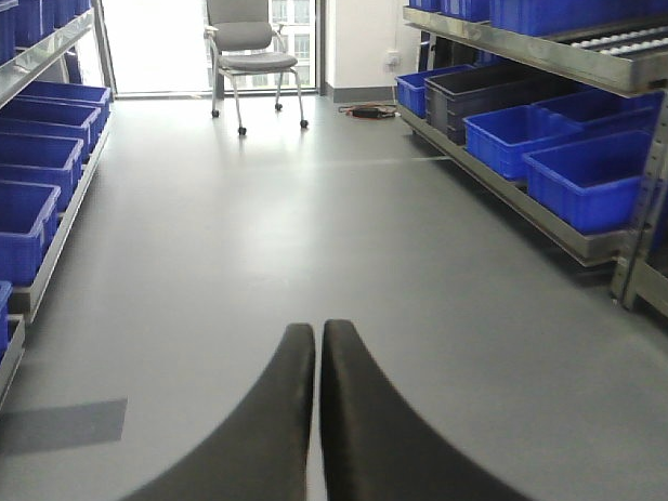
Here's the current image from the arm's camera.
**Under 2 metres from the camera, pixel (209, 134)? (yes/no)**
No

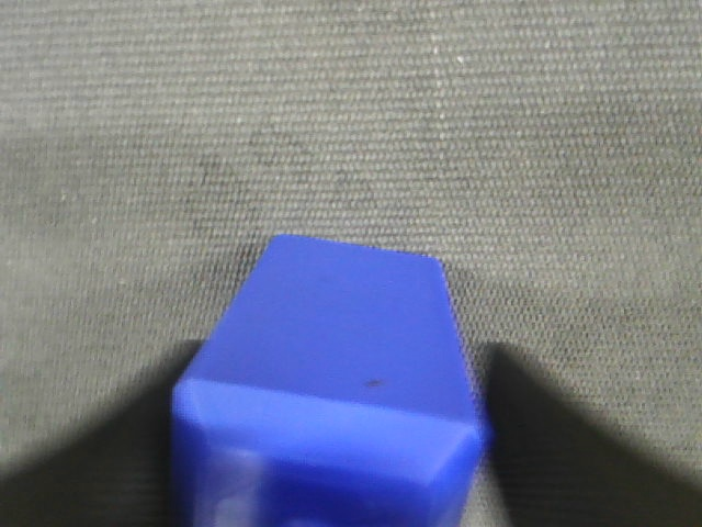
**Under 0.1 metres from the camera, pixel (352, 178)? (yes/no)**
No

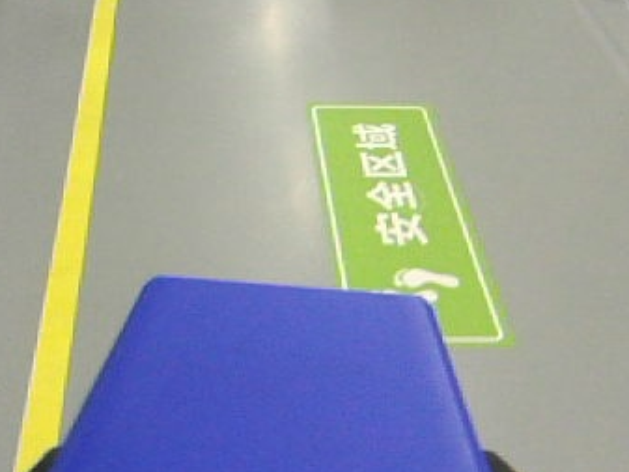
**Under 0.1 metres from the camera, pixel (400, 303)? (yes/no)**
No

